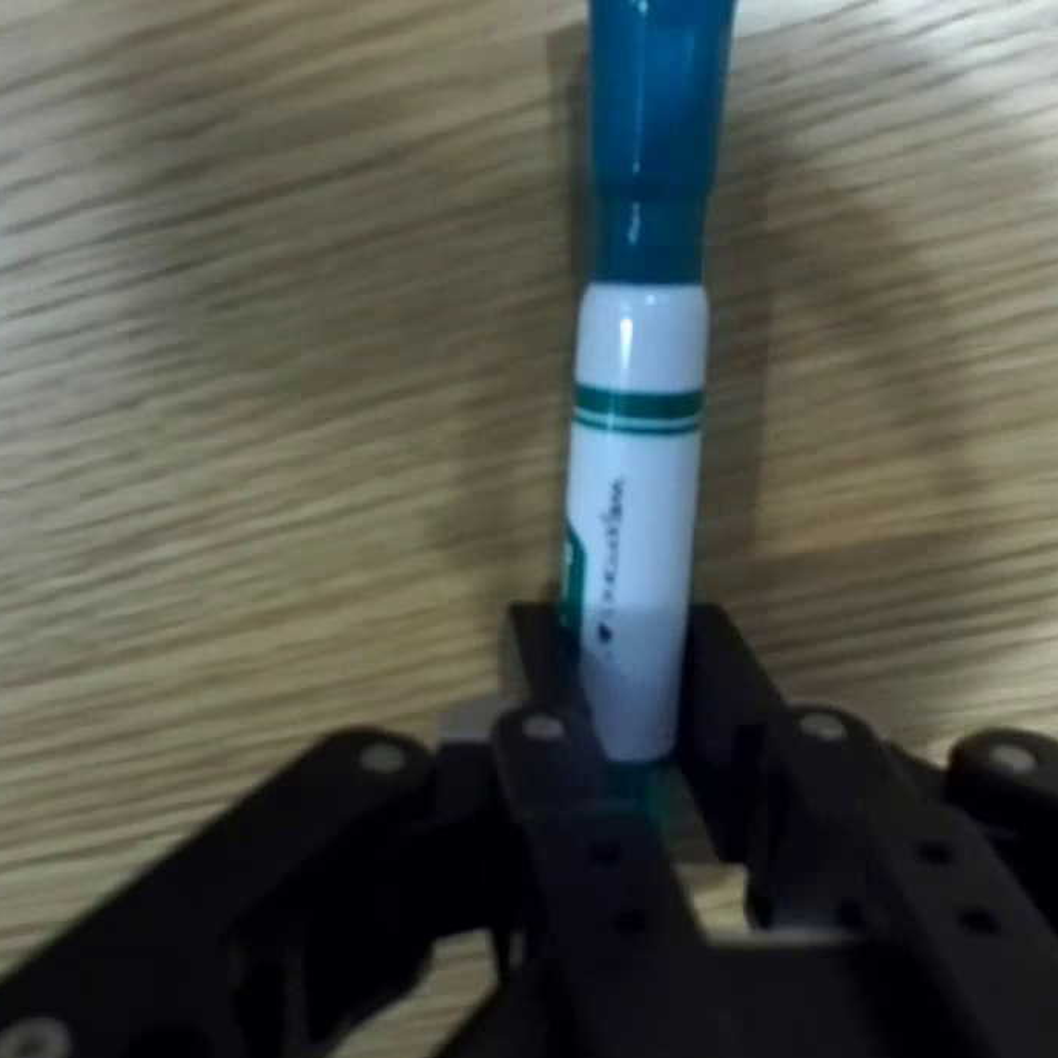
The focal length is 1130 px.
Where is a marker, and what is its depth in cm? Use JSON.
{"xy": [614, 466], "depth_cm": 14.8}
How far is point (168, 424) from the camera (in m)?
0.173
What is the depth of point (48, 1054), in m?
0.081
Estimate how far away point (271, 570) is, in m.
0.180
